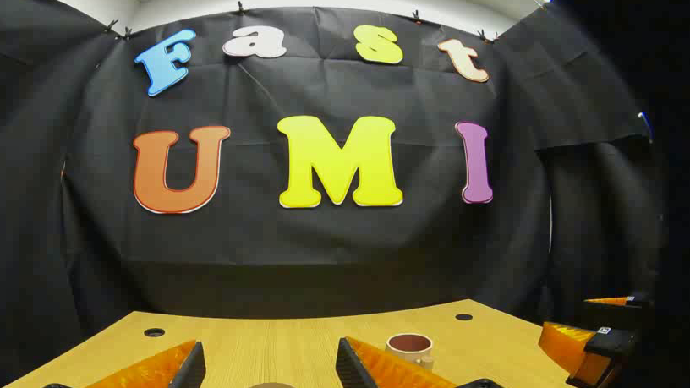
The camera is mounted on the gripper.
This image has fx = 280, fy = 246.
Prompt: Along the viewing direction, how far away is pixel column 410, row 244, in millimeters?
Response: The camera is 736 millimetres from pixel column 410, row 244.

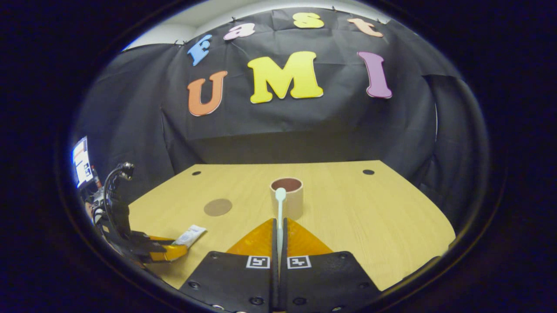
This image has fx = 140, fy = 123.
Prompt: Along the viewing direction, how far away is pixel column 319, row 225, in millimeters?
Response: The camera is 282 millimetres from pixel column 319, row 225.

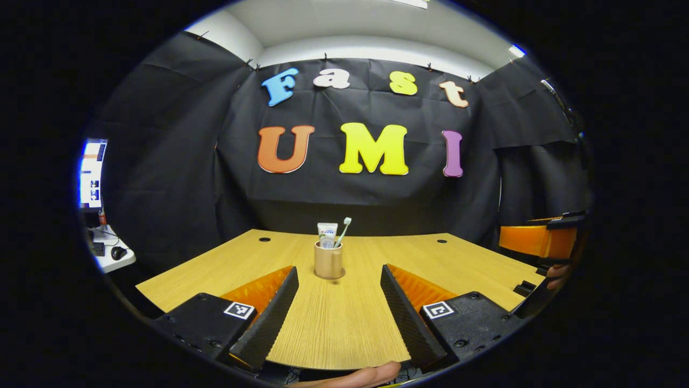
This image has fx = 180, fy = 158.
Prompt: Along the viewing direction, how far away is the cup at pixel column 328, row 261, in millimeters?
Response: The camera is 402 millimetres from the cup at pixel column 328, row 261.

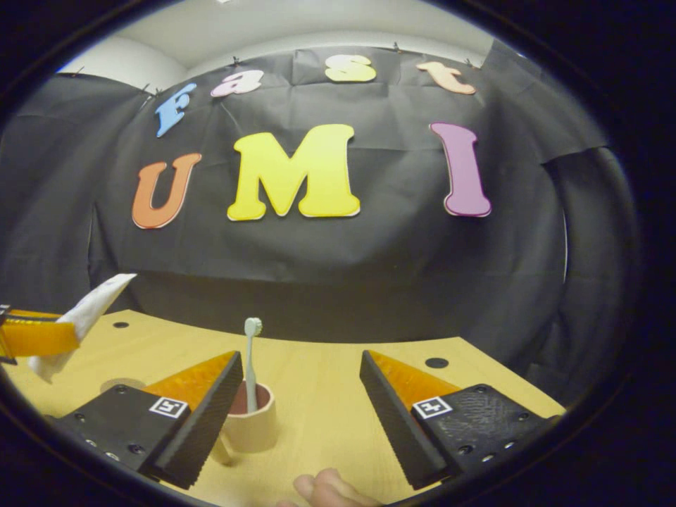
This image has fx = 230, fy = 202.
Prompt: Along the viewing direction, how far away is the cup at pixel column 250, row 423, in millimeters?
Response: The camera is 144 millimetres from the cup at pixel column 250, row 423.

